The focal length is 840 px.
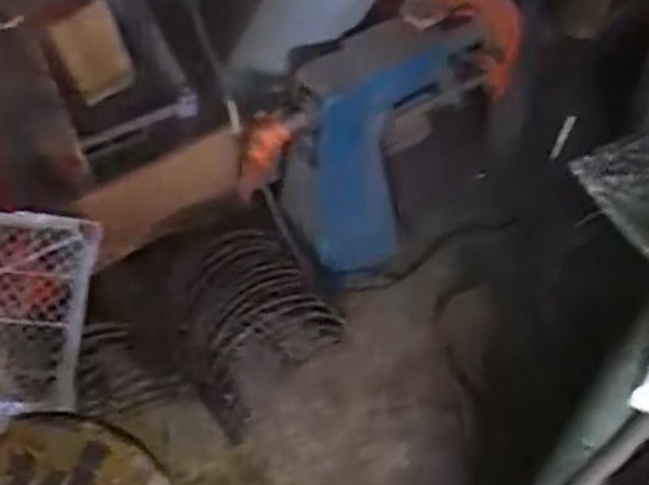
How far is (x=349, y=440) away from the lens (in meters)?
1.36

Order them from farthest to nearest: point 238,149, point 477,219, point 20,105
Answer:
point 477,219 > point 238,149 > point 20,105

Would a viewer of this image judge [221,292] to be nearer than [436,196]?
Yes

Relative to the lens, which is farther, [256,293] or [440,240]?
[440,240]

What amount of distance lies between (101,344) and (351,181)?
1.578 ft

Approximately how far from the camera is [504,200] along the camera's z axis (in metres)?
1.46

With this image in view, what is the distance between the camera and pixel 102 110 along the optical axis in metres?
1.57

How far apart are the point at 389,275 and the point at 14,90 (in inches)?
28.73

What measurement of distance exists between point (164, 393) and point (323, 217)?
0.39 meters

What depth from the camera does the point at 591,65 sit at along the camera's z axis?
127.6 centimetres

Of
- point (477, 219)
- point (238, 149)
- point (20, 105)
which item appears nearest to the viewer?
point (20, 105)

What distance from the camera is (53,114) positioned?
1.12m

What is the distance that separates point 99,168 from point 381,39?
55.6cm

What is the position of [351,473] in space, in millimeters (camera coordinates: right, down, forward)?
(43, 363, 1327)

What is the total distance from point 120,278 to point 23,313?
33.9 cm

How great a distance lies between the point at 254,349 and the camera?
4.343ft

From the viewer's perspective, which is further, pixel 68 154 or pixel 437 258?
pixel 437 258

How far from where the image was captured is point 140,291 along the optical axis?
1.42 m

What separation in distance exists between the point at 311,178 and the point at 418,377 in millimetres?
388

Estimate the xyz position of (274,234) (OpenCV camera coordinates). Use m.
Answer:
(-0.084, -0.014, 1.414)

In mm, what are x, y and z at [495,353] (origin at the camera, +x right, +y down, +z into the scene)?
(296, 191, 1446)

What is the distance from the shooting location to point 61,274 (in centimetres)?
111.1

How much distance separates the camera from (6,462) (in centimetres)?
88.6
